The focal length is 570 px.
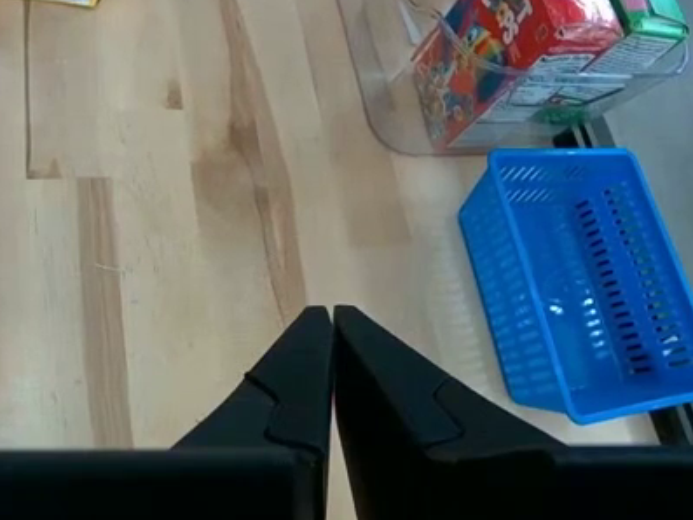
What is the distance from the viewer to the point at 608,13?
0.300 meters

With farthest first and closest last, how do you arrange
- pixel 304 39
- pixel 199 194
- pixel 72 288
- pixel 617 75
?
pixel 304 39, pixel 617 75, pixel 199 194, pixel 72 288

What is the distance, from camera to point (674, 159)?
1.620 metres

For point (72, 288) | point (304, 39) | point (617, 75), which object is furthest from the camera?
point (304, 39)

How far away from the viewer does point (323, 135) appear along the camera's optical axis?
364mm

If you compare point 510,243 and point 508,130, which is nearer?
point 510,243

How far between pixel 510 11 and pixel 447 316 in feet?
0.574

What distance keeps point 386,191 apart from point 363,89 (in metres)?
0.077

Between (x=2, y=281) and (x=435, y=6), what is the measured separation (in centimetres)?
36.6

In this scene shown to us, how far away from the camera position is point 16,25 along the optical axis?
0.309 meters

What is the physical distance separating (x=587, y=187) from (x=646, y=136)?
140.8cm

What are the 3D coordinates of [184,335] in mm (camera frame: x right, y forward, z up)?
(-84, 289, -39)

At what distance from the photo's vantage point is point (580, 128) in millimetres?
429

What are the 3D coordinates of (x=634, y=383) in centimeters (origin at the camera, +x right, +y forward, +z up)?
(17.6, 37.1, -7.6)

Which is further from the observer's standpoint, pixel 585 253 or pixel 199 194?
pixel 585 253

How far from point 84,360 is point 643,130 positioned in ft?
5.545

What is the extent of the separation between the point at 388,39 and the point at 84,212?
250 mm

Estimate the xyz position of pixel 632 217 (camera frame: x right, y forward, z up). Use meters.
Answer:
(0.178, 0.374, 0.027)

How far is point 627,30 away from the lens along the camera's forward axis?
0.308m

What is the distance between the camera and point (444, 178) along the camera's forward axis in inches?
15.32

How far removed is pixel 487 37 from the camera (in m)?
0.329

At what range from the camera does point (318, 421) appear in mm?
65

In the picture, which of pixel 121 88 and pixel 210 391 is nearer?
pixel 210 391
